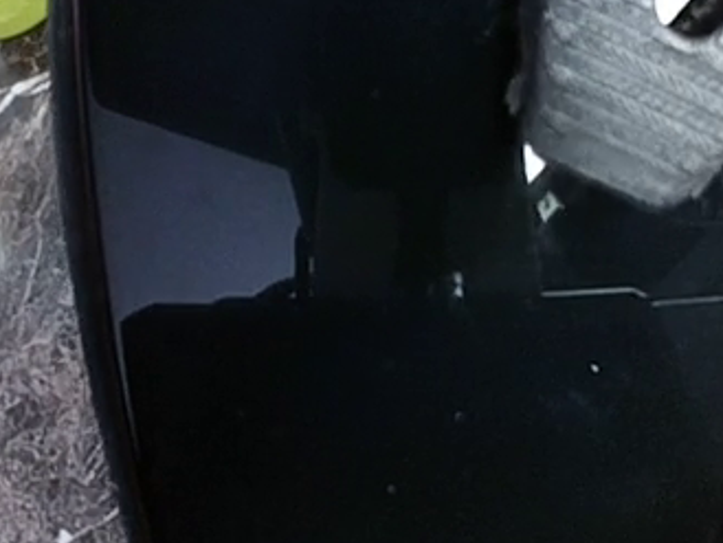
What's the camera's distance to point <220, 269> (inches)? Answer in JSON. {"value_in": 3.1}
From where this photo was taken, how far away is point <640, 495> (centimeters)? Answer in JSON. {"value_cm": 8.5}
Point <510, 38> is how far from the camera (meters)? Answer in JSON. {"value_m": 0.069}
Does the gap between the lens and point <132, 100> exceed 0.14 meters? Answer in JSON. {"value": false}
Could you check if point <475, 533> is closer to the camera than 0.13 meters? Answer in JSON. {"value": true}
